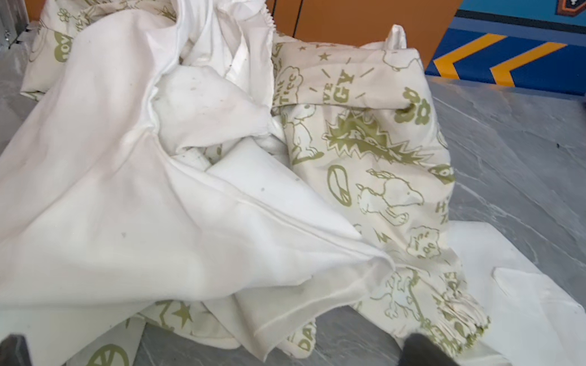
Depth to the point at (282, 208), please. ~223mm
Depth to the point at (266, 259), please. ~201mm
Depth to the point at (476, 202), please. ~432mm
